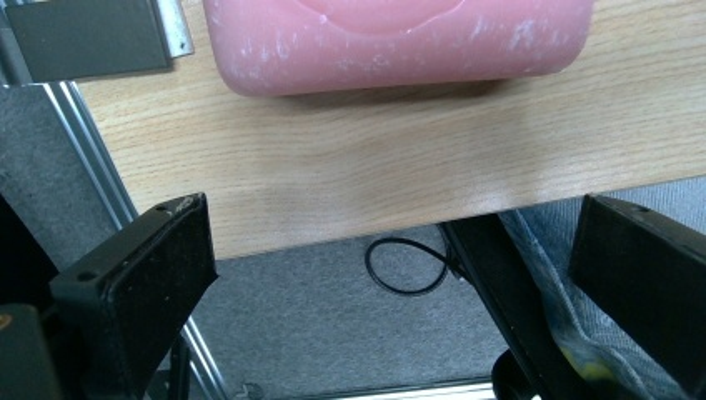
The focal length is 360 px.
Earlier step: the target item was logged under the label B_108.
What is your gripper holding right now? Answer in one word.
Nothing

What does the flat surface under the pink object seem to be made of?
Wood or wood-grain laminate

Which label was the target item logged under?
B_108

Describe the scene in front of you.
A pink, rounded block that looks like a bar of soap sits on a light wood-grain surface, with the dark gripper jaws open on either side below it. Beyond the edge of the surface there is a grey carpeted floor with a loop of black cable, along with metal rails and some blue denim-like fabric.

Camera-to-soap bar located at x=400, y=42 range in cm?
6.9 centimeters.

